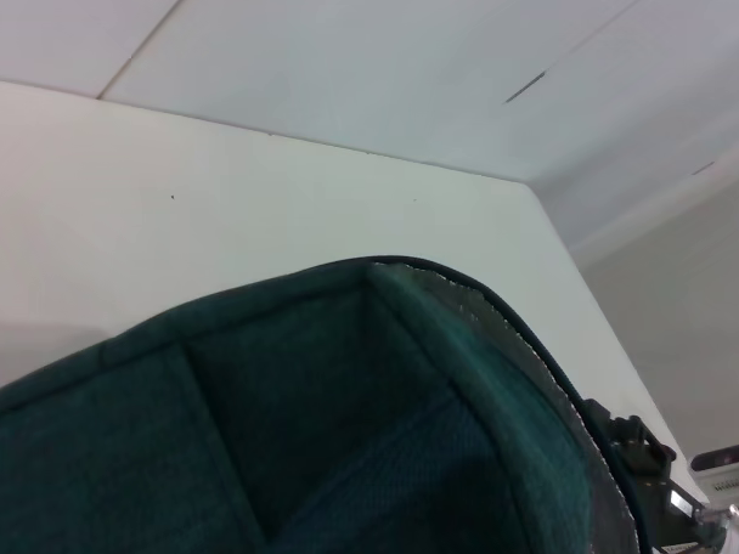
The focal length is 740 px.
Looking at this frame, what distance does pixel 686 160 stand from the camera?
1.08m

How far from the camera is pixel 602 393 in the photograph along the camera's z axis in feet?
2.64

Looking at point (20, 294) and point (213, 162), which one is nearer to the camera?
point (20, 294)

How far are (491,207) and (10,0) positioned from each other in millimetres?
585

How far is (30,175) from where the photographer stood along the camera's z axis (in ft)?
1.24

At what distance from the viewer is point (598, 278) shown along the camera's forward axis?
1.39m

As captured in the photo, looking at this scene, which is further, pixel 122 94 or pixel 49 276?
pixel 122 94

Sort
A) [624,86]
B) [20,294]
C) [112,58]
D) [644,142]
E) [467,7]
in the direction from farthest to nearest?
[644,142] → [624,86] → [467,7] → [112,58] → [20,294]

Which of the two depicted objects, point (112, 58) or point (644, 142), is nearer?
point (112, 58)

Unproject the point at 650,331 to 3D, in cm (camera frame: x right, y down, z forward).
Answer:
(50.7, 9.8, 135.4)

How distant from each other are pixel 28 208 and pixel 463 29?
32.1 centimetres

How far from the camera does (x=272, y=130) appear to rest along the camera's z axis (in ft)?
1.85

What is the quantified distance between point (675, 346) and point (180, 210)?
3.668 ft

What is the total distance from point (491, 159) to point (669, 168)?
1.336 ft

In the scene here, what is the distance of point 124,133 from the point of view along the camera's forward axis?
44.6cm

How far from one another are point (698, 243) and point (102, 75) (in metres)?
1.13

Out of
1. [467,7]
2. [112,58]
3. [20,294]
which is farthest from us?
[467,7]

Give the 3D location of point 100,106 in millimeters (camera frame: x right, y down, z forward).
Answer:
(-160, -102, 441)

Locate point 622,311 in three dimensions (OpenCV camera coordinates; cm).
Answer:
(46.4, 6.4, 137.4)

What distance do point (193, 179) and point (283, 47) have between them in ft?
0.33

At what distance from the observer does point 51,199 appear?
37.9 cm

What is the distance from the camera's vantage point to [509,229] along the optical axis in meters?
0.85

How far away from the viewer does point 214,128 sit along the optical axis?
0.52 meters
